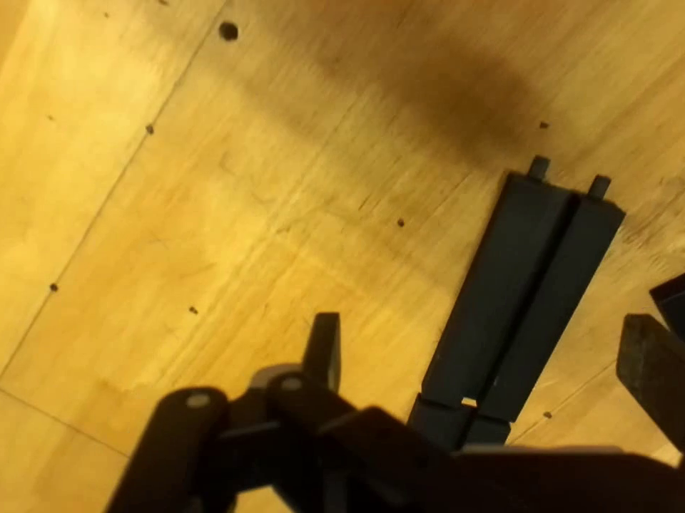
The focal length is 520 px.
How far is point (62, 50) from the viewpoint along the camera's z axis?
28.4 cm

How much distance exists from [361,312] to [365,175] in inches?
3.46

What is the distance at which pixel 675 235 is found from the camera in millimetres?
281

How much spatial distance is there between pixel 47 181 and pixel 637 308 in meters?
0.355

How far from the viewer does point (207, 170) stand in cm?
30.0

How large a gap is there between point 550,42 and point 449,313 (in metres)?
0.161

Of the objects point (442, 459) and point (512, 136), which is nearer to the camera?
point (442, 459)

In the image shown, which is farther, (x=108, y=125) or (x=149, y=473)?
(x=108, y=125)

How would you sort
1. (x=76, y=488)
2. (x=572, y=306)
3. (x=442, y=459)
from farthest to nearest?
1. (x=76, y=488)
2. (x=572, y=306)
3. (x=442, y=459)

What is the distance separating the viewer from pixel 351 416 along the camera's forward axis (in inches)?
3.72

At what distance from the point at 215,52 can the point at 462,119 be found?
0.131 meters

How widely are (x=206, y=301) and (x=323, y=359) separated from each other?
224 mm

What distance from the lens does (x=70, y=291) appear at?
0.346m

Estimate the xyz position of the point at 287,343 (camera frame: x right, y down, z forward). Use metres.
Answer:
(-0.035, 0.056, 0.343)

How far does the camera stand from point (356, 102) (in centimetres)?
27.4

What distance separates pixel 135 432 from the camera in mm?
391

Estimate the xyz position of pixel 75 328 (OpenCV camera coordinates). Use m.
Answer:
(-0.174, 0.047, 0.358)

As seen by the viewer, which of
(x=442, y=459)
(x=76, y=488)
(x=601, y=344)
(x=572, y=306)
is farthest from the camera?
(x=76, y=488)

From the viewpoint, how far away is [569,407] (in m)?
0.337

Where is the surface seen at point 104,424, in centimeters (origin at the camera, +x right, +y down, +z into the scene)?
(-17.0, 12.1, 39.1)

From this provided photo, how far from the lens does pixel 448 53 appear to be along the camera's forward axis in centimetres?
25.9

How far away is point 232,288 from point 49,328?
5.15 inches

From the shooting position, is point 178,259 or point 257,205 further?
point 178,259
